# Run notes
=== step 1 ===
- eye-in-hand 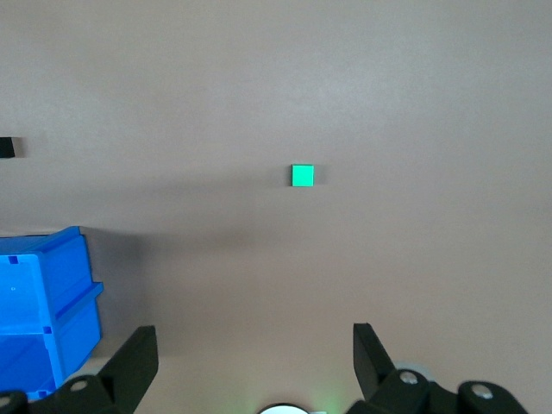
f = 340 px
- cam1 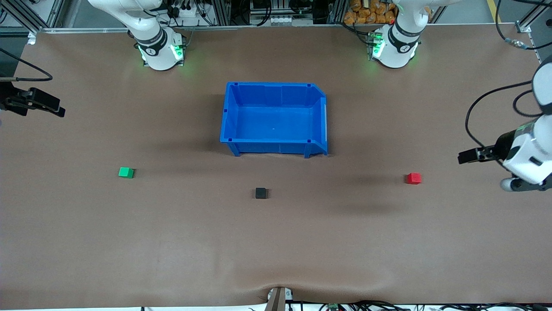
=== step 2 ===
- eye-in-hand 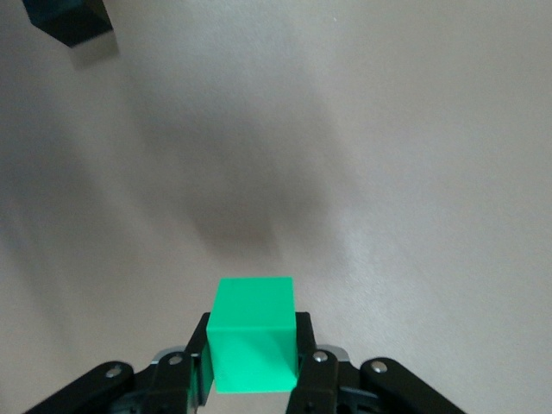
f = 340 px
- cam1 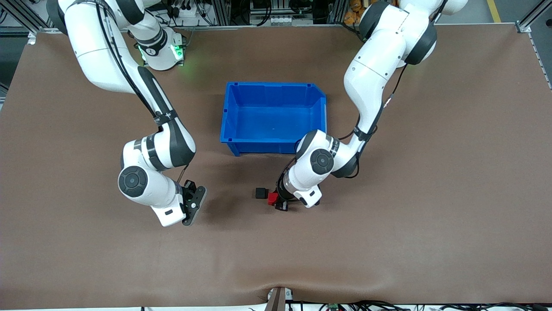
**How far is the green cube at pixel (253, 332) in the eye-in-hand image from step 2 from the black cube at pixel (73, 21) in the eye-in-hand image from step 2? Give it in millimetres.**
roughly 231 mm

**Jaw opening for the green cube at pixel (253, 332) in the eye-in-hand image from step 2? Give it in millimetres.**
Approximately 33 mm.

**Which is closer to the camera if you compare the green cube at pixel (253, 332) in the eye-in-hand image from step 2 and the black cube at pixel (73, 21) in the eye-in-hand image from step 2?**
It looks like the green cube is nearer.

